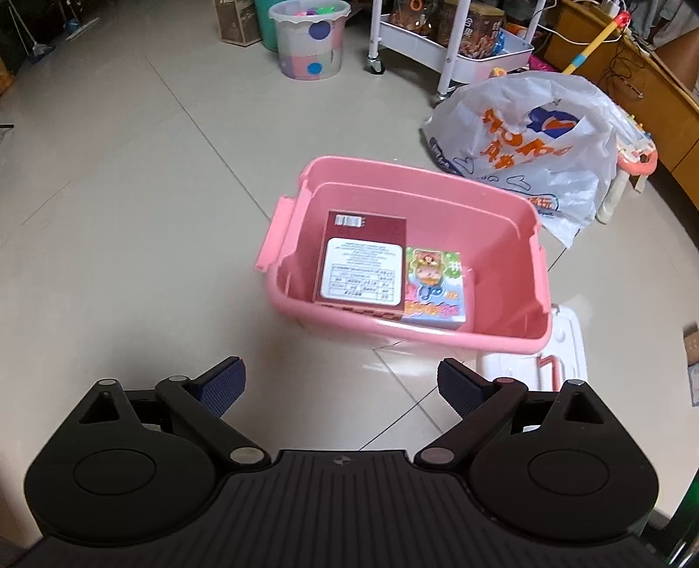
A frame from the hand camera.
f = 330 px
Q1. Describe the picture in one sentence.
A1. A black two-fingered gripper is in front of an open pink plastic bin holding two boxes, with a plastic bag, a bucket and a cart on the floor behind it.

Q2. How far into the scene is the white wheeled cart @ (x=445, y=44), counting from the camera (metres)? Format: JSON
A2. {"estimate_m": 0.510}

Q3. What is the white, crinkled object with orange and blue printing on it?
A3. A plastic shopping bag

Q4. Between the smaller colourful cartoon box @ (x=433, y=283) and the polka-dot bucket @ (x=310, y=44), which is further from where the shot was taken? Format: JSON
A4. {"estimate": "polka-dot bucket"}

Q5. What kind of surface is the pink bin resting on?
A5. A light-coloured tiled floor

